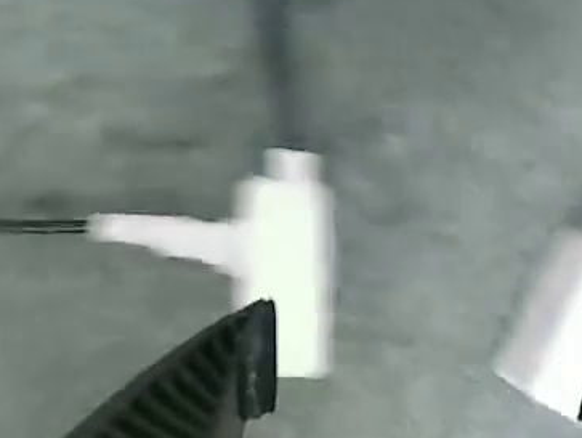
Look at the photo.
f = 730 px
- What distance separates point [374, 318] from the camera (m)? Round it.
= 0.22
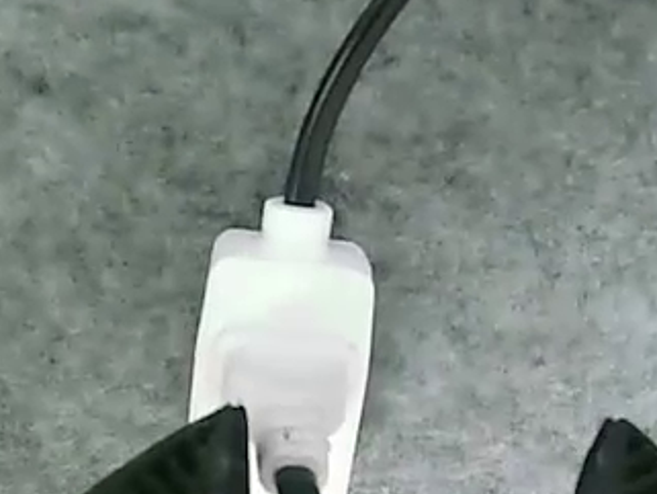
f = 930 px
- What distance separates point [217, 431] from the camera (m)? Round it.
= 0.12
